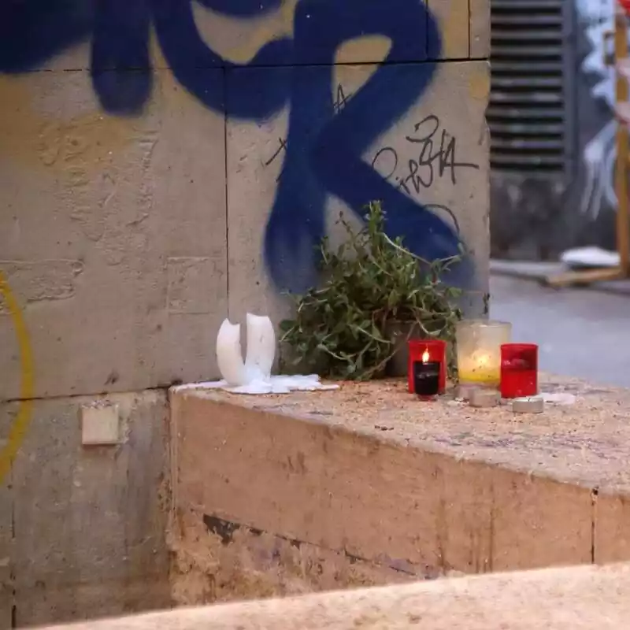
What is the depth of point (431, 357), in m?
8.49
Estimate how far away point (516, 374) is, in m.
8.42
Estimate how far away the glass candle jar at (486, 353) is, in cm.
873.4
